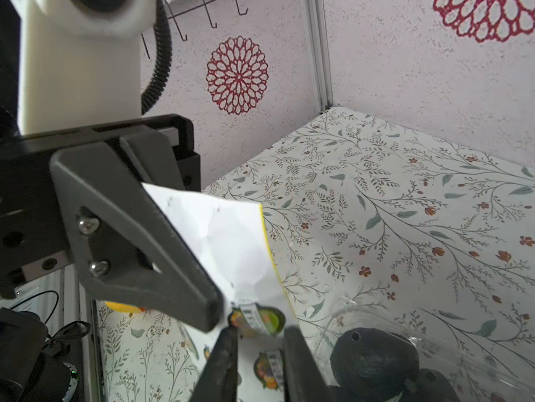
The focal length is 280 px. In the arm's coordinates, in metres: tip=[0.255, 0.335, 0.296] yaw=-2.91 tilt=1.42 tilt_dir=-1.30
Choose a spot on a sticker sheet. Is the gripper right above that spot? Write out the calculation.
Sticker sheet: at (230, 239)
Going straight down, the gripper lands at: (261, 345)
Offset right in the picture ≈ 0.003 m
Offset up in the picture ≈ 0.007 m
Picture right, in the arm's axes = (cos(yaw), sin(yaw)) = (cos(-2.91), sin(-2.91)) = (-0.973, -0.230)
Picture up, in the arm's axes = (-sin(yaw), cos(yaw)) = (0.230, -0.973)
Move = offset right * picture right + offset up * picture up = 0.003 * (-0.973, -0.230) + 0.007 * (0.230, -0.973) = (-0.001, -0.008) m
New position = tip + move = (0.255, 0.335) + (-0.001, -0.008) = (0.254, 0.327) m
Distance to move = sqrt((-0.001)^2 + (-0.008)^2) = 0.008 m
Lined up (within 0.02 m)? 0.008 < 0.02, so yes
